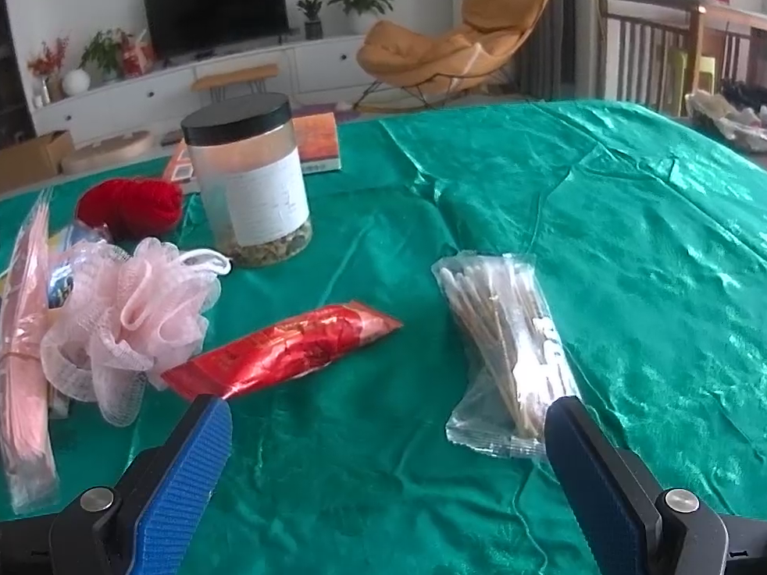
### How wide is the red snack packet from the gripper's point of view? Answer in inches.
1.1 inches.

